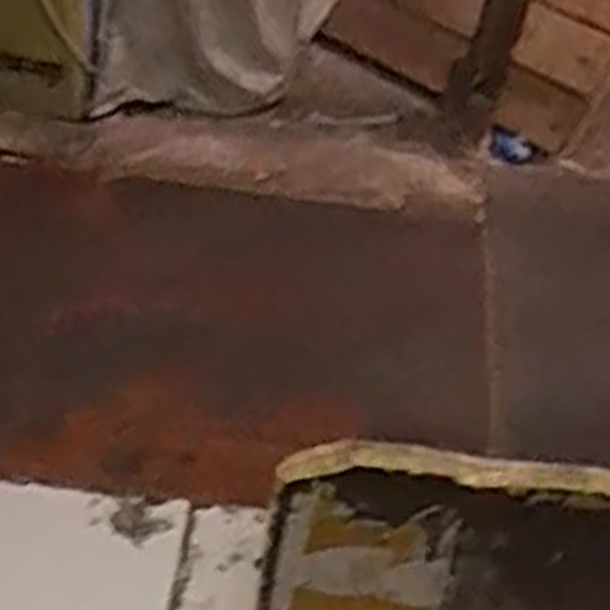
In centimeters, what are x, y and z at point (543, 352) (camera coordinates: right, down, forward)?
(29.1, 5.7, 141.6)

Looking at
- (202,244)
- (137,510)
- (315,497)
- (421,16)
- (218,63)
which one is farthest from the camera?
(421,16)

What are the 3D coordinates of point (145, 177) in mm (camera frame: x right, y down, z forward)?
(-211, -170, 1560)

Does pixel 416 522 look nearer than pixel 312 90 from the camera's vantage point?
Yes

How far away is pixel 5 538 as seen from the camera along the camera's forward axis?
1126 mm

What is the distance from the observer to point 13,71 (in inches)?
65.78

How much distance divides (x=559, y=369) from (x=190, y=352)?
472 mm

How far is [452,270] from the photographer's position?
5.186 ft

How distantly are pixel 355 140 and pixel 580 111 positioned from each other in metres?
0.333

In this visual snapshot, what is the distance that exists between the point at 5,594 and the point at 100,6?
2.596 feet

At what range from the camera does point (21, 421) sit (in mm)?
1448

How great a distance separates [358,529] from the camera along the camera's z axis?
0.683 metres

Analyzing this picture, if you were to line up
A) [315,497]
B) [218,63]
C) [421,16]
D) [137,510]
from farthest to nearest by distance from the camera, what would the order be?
[421,16]
[218,63]
[137,510]
[315,497]

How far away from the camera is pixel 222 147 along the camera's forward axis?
1.615m

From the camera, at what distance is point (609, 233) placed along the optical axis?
1.394 meters

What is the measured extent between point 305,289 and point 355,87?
425 millimetres

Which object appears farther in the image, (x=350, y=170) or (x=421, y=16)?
(x=421, y=16)

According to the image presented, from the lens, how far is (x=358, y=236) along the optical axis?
1.563 m

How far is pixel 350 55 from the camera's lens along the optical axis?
1827 mm

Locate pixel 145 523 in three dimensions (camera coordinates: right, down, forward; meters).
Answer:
(-0.152, 0.210, 1.141)

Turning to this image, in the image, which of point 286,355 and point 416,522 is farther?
point 286,355

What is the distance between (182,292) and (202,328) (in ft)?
0.184

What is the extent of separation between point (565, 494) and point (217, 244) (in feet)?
3.034
